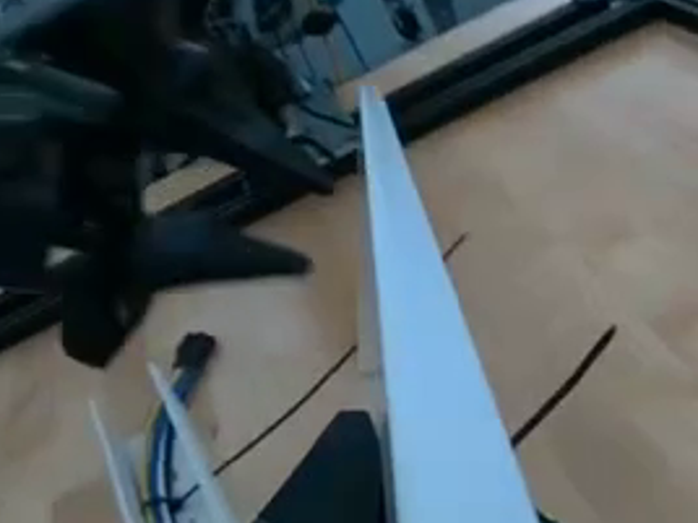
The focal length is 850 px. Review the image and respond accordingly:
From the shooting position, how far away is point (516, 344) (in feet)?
1.737

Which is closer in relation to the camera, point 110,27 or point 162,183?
point 110,27

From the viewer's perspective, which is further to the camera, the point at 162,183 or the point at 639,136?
the point at 162,183

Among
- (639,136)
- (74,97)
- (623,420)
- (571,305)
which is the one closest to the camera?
(74,97)

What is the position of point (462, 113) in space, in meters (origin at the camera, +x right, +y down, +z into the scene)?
(0.101, -0.134, 0.785)

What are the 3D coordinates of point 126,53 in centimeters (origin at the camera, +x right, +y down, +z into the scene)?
(-9.1, -8.4, 34.2)

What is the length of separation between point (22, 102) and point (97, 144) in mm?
34

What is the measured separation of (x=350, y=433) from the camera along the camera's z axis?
97mm

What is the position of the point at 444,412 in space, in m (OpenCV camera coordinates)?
(0.010, 0.017, 0.092)

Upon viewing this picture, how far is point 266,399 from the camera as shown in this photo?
571 mm

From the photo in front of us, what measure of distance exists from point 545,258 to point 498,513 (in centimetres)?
52.2

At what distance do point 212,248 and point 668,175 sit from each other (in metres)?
0.362

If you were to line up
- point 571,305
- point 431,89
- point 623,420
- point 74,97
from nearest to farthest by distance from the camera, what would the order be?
point 74,97 < point 623,420 < point 571,305 < point 431,89

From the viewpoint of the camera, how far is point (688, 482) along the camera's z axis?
0.412 m

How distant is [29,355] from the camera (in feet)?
2.420

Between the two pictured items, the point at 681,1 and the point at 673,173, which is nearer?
the point at 673,173

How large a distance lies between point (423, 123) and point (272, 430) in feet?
1.155

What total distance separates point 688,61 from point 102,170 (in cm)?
54.7

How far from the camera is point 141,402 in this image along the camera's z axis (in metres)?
0.620

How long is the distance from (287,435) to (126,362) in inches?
7.69

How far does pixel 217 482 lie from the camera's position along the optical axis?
522 millimetres

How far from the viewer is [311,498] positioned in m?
0.079

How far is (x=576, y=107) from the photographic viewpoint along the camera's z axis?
28.64 inches
